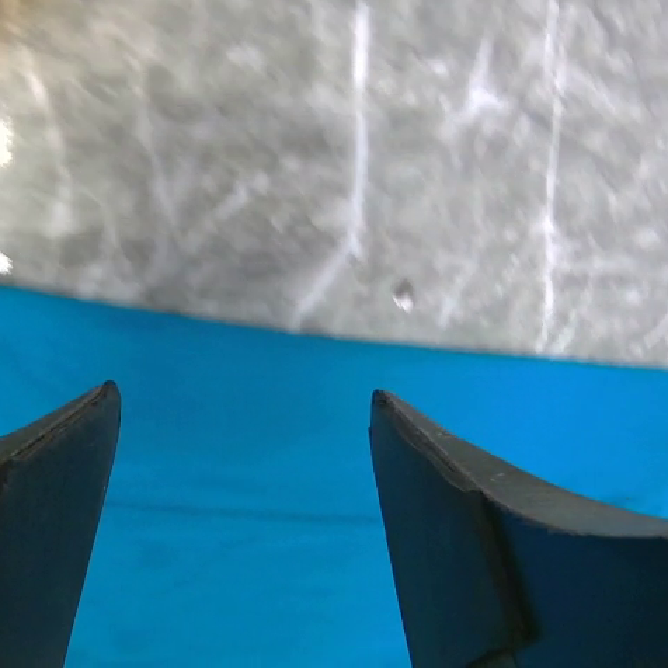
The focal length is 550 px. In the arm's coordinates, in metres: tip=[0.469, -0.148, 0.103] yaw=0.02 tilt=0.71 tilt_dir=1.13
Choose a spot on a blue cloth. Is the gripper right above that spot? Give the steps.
Blue cloth: pixel (240, 555)
Going straight down, the gripper lands at: (175, 326)
Error right in the image ≈ 0.030 m
Error up in the image ≈ -0.121 m
Image right, in the arm's axes = (cos(yaw), sin(yaw)) = (cos(0.02), sin(0.02)) = (1.000, 0.020)
Image up, in the arm's axes = (-sin(yaw), cos(yaw)) = (-0.020, 1.000)
Move = error right × image right + error up × image up = 0.030 × (1.000, 0.020) + (-0.121) × (-0.020, 1.000) = (0.032, -0.120) m
Target = tip + move = (0.469, -0.148) + (0.032, -0.120) = (0.501, -0.268) m
Length of the move = √(0.032² + (-0.120)²) = 0.124 m
Lined up (within 0.02 m)? 0.124 ≥ 0.02, so no
